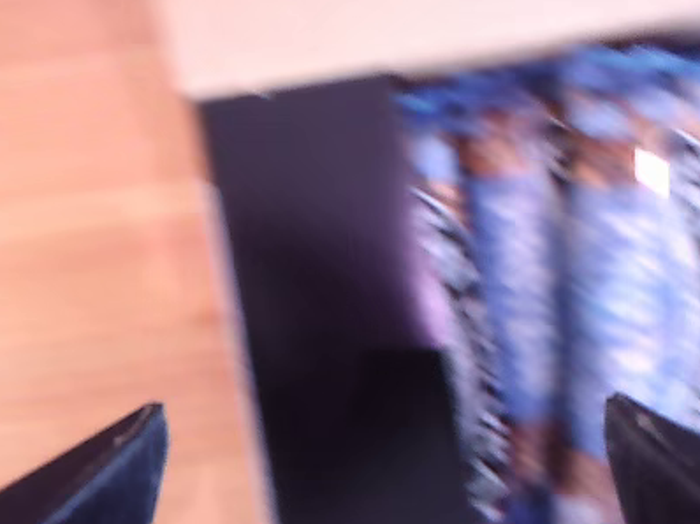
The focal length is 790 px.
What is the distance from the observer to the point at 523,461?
0.207m

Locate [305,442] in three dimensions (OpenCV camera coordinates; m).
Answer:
(-0.011, 0.043, 0.190)

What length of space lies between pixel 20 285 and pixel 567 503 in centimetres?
19.4

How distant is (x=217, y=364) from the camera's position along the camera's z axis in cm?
27.8

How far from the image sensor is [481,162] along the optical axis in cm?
20.8

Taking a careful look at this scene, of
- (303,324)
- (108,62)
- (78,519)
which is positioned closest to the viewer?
(78,519)

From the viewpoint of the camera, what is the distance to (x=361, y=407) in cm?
19.0

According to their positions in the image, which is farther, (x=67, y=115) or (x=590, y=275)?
(x=67, y=115)

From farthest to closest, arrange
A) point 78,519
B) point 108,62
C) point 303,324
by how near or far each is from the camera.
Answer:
point 108,62 > point 303,324 > point 78,519

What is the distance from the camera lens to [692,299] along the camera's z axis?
19.8 cm

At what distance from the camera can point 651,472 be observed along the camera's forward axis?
0.374 ft

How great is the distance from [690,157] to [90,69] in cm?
19.6

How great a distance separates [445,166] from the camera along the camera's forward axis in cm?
20.7

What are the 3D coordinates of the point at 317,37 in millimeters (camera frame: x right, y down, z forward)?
(-7, -51, 180)

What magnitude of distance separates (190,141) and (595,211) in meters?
0.144

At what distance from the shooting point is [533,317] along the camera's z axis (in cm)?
20.4

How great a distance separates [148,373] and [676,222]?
17.9 cm

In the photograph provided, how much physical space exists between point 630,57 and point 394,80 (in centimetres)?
6.0

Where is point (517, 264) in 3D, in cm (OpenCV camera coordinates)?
(4.3, 0.1, 20.5)

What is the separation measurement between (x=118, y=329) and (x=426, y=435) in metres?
0.135

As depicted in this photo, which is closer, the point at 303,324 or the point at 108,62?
the point at 303,324

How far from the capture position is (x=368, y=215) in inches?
7.45

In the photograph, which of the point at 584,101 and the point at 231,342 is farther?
the point at 231,342
